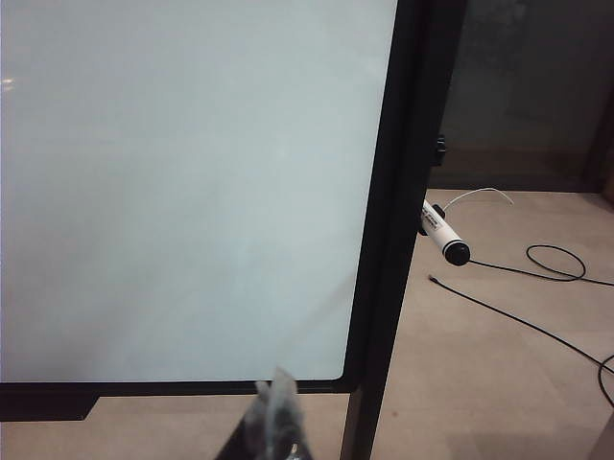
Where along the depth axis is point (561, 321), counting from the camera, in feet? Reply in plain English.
Measured from the camera, point (561, 321) is 5.0 ft away.
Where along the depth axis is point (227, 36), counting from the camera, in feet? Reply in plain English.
Measured from the camera, point (227, 36) is 0.8 ft away.
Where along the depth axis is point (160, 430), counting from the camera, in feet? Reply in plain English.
Measured from the camera, point (160, 430) is 3.7 ft away.
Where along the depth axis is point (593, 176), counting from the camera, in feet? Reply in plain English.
Measured from the camera, point (593, 176) is 8.3 ft away.
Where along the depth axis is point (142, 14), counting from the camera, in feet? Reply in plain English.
Measured from the camera, point (142, 14) is 0.8 ft away.
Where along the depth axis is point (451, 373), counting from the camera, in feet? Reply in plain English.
Measured from the camera, point (451, 373) is 4.2 ft away.
